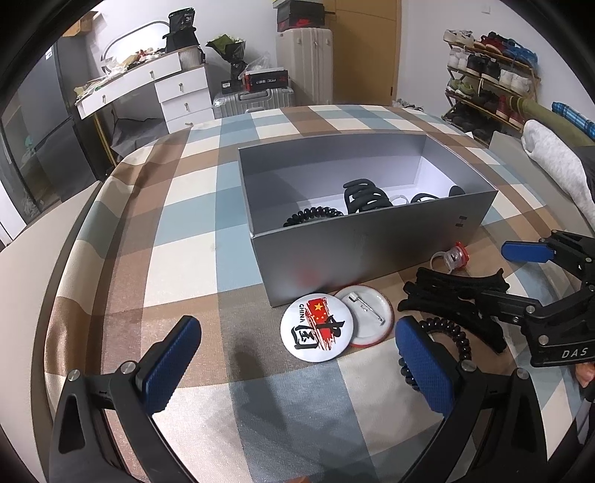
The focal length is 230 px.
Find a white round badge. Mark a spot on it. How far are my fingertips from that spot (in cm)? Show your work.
Where the fingertips would meet: pixel (297, 313), depth: about 13.1 cm
White round badge: pixel (317, 324), depth: about 12.6 cm
Forward = object depth - fingertip depth = 12.6 - 13.1 = -0.5 cm
Right of the fingertips: about 1.1 cm
Down from the fingertips: about 0.5 cm
Total distance = sqrt(forward^2 + right^2 + down^2) = sqrt((-0.5)^2 + 1.1^2 + 0.5^2) = 1.3 cm
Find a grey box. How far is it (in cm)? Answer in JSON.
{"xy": [286, 177], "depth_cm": 18.0}
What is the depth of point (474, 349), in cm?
11.0
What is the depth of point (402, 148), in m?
0.185
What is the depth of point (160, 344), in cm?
7.7
